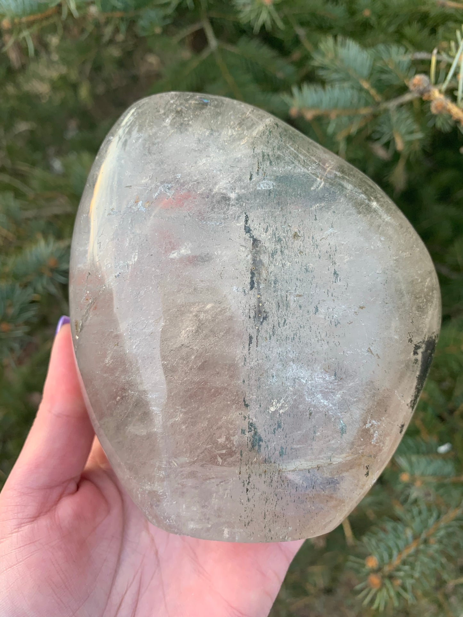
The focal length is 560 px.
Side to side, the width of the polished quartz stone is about 11 cm.
